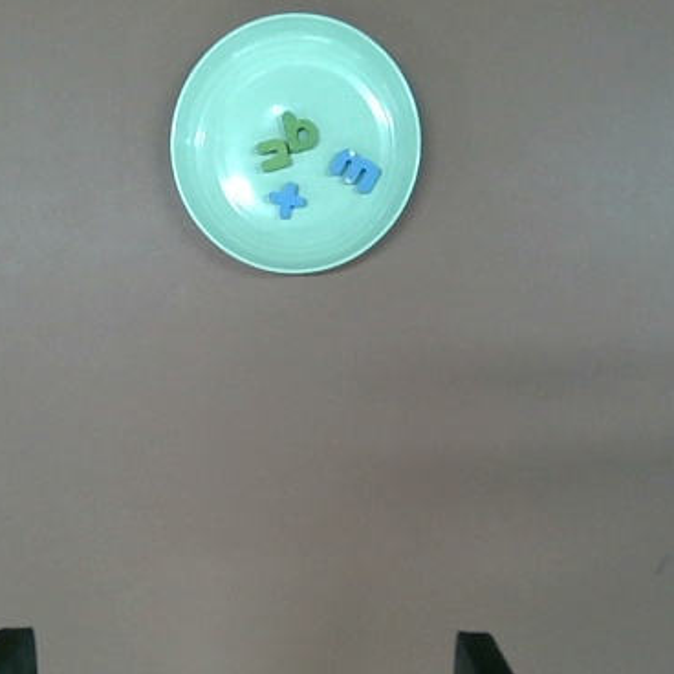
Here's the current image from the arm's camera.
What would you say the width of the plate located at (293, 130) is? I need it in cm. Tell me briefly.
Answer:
My estimate is 19.9 centimeters.
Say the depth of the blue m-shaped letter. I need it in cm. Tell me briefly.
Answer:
58.2 centimeters from the camera.
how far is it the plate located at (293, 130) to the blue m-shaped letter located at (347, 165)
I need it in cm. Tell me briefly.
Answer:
Close to 5.2 centimeters.
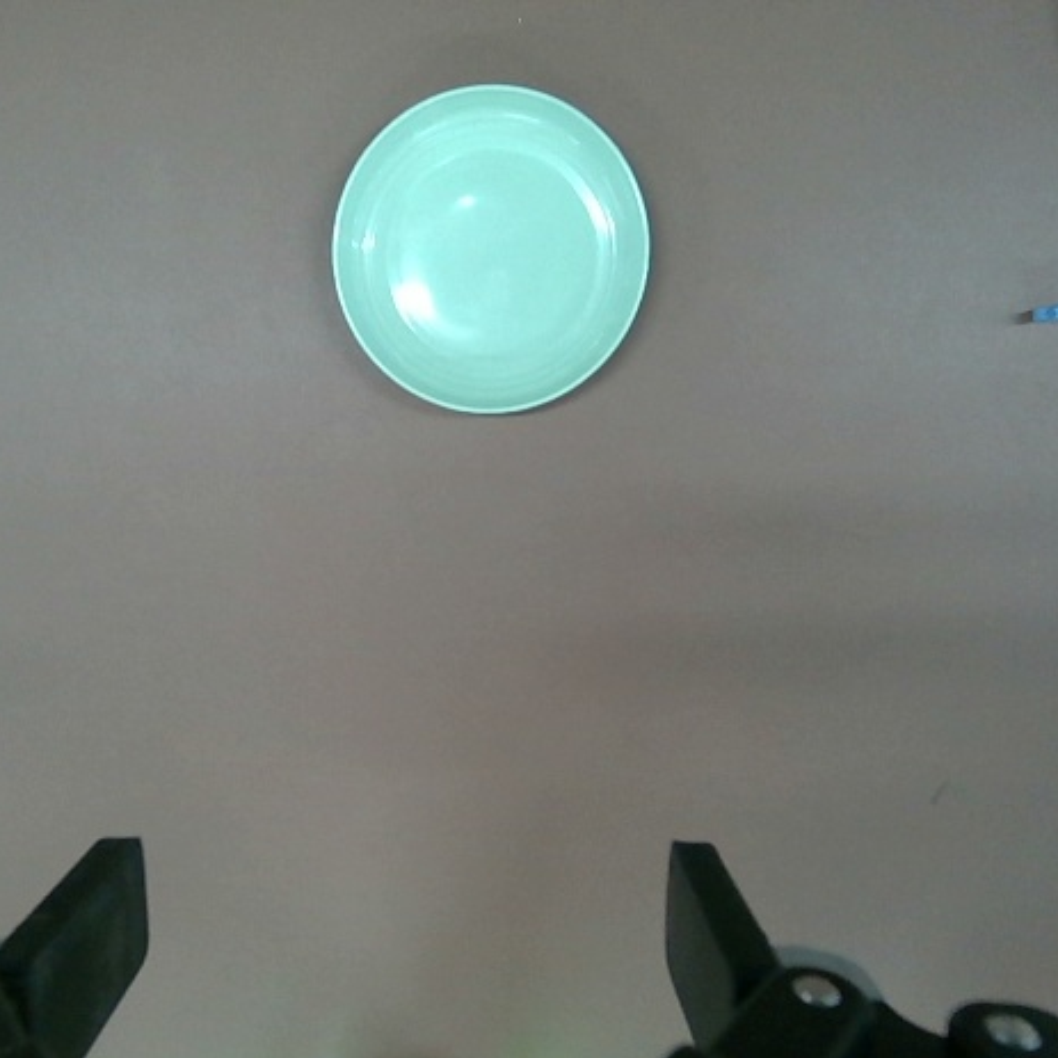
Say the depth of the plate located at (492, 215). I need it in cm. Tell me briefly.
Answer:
57.1 centimeters from the camera.
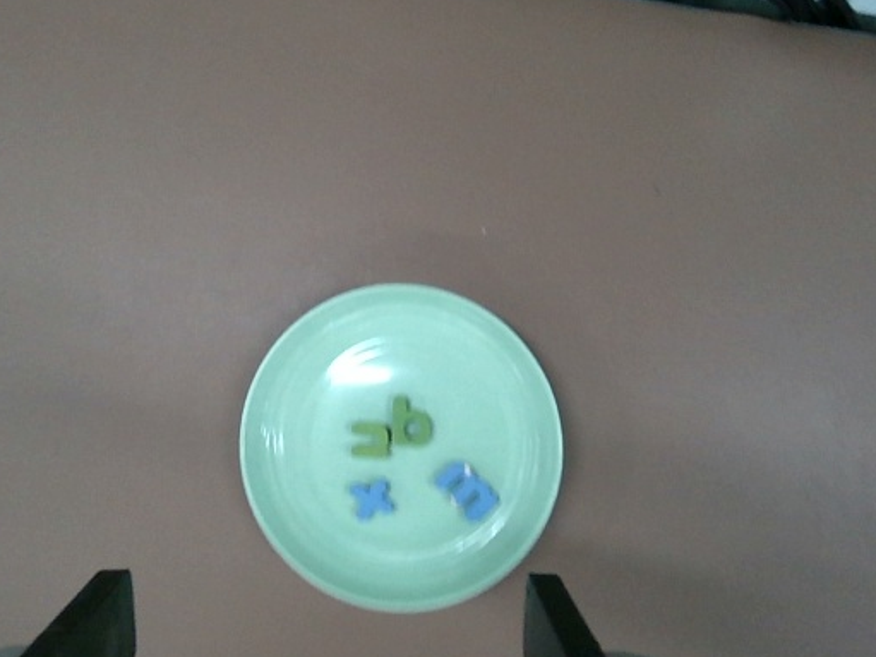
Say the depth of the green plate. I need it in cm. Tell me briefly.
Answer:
43.4 centimeters from the camera.
